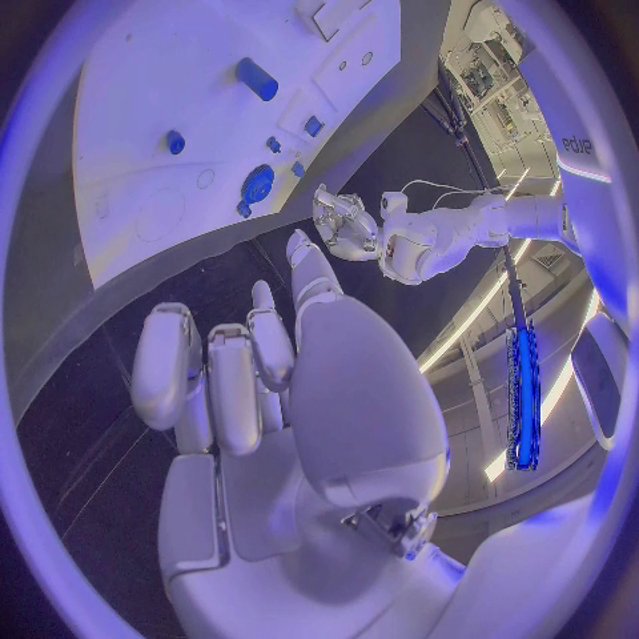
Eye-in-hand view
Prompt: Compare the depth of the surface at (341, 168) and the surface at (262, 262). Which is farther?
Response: surface at (262, 262)

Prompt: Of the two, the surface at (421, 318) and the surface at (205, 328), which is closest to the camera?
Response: surface at (205, 328)

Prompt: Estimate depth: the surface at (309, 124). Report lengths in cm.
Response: 20.7

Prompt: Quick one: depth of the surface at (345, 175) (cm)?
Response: 58.9

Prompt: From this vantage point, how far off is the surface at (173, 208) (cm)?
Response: 15.5

